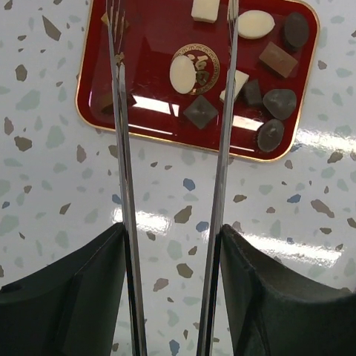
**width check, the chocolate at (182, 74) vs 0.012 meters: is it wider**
Yes.

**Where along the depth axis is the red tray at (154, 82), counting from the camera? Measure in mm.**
~324 millimeters.

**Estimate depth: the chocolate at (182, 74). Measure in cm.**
~30.2 centimeters.

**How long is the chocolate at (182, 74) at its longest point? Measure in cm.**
~4.0 centimeters.

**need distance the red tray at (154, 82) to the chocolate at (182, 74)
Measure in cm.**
~3.9 centimeters.

